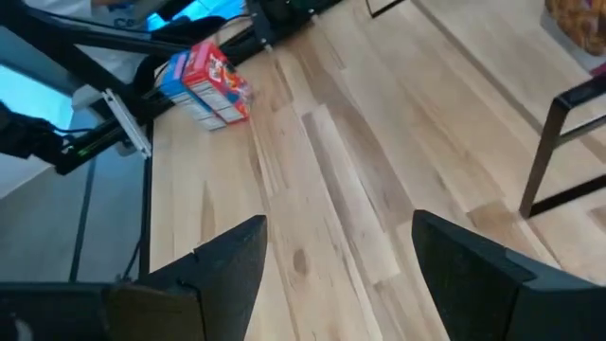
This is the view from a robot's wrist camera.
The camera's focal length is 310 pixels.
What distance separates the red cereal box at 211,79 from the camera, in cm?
47.1 cm
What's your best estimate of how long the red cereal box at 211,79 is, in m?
0.131 m
